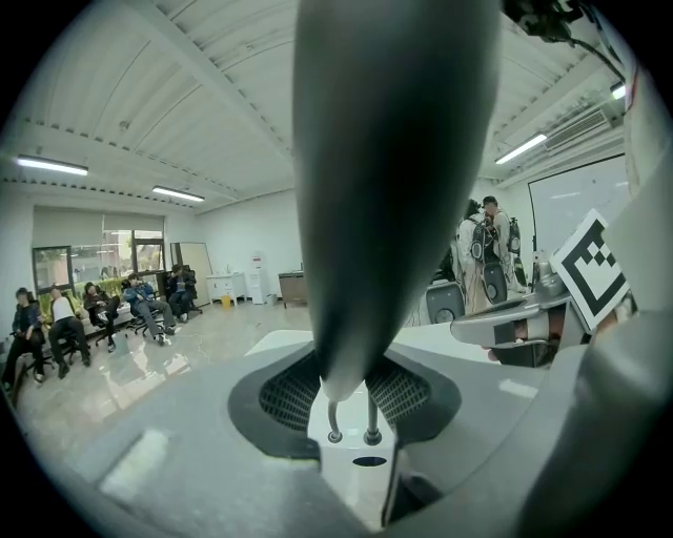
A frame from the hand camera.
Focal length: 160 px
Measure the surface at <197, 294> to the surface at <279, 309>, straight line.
They're about 231.9 centimeters apart.
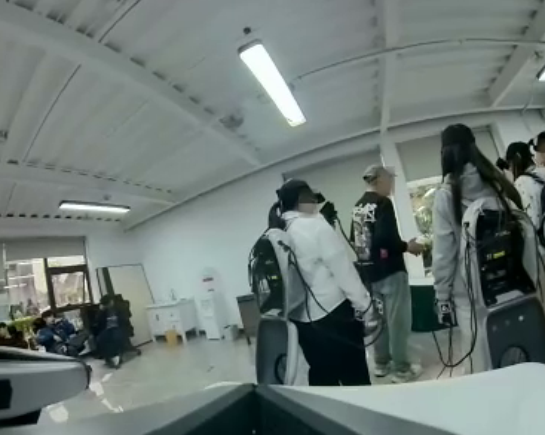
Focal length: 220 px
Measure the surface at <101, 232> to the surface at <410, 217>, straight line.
They're about 554.7 centimeters apart.
